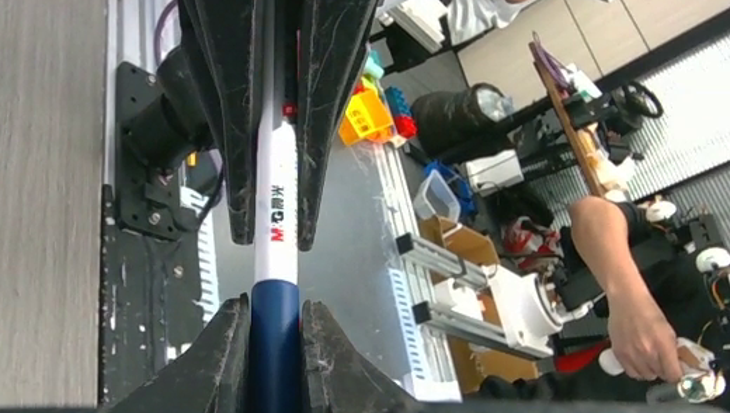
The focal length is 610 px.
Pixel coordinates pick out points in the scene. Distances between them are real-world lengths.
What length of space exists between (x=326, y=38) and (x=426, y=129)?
3.56 m

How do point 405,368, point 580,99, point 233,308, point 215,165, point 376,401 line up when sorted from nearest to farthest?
point 376,401 < point 233,308 < point 215,165 < point 405,368 < point 580,99

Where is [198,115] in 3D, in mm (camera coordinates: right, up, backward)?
(-144, 78, -513)

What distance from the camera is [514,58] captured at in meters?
4.35

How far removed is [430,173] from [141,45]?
2851mm

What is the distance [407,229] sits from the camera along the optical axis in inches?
40.09

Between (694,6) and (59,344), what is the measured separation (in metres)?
4.75

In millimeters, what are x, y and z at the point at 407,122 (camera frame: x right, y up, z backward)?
(71, 146, -1098)

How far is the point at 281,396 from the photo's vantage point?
0.396 ft

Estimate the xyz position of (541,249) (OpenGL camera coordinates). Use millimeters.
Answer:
(1107, -279, -4056)

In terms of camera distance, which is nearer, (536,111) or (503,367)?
(503,367)

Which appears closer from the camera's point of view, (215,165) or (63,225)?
(63,225)

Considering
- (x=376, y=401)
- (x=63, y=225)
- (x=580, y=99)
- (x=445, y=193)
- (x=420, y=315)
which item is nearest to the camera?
(x=376, y=401)

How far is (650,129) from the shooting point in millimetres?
4246

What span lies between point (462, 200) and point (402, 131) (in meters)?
2.67

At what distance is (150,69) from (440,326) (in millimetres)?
545

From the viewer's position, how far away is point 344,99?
0.16m

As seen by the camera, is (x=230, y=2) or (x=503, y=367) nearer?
(x=230, y=2)

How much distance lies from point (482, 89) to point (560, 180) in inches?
37.37

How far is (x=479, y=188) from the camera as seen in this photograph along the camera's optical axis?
403.0 cm

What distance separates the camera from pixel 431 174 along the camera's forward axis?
3.38 meters

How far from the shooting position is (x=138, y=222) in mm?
535

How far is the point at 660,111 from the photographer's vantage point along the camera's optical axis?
4.25 m
